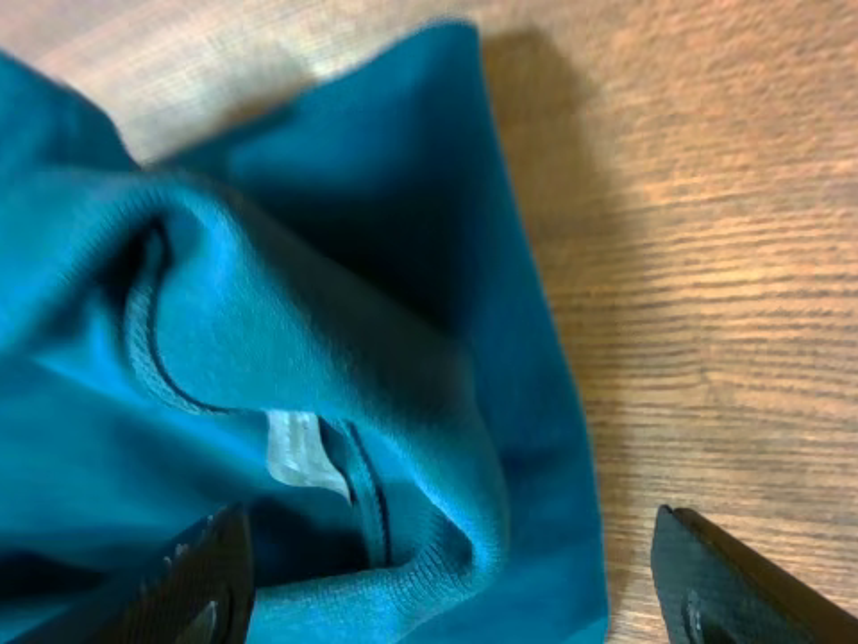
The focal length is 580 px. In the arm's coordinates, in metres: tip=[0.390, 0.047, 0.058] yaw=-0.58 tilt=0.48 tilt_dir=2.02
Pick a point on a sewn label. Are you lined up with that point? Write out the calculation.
Sewn label: pixel (299, 464)
Where the gripper would land: (555, 426)
Gap right in the image ≈ -0.060 m
Gap up in the image ≈ -0.012 m
Image right, in the arm's axes = (cos(yaw), sin(yaw)) = (cos(-0.58), sin(-0.58)) = (0.836, -0.548)
Image up, in the arm's axes = (-sin(yaw), cos(yaw)) = (0.548, 0.836)
Move = gap right · image right + gap up · image up = -0.060 · (0.836, -0.548) + (-0.012) · (0.548, 0.836) = (-0.057, 0.023) m
Target = tip + move = (0.390, 0.047) + (-0.057, 0.023) = (0.333, 0.070) m
Distance to move = √((-0.057)² + 0.023²) = 0.061 m
Lined up (within 0.02 m)? 0.061 ≥ 0.02, so no
